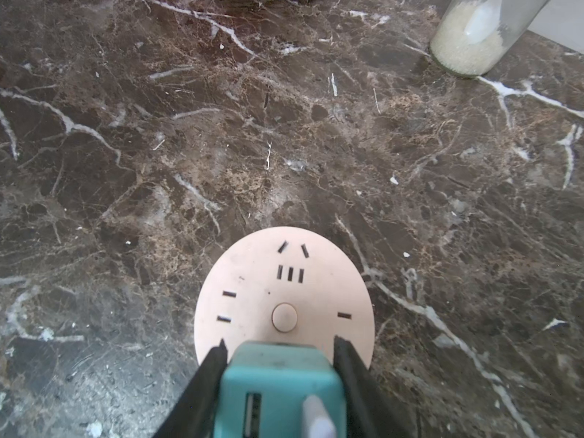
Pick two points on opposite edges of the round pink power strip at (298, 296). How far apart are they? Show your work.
Real span ≈ 9.8 cm
Endpoints: (199, 294), (369, 298)
Span in pixels = √((369 - 199)² + (298 - 294)²) = 170 px
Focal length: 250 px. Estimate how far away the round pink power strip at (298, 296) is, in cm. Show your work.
Distance from the camera = focal length · real span / span in pixels = 250 · 9.8 / 170 = 14.4 cm
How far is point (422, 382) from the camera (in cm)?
15.3
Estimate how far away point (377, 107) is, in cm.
22.4
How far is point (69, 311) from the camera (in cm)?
16.4
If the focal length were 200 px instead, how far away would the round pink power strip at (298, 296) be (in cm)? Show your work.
Distance from the camera = focal length · real span / span in pixels = 200 · 9.8 / 170 = 11.5 cm
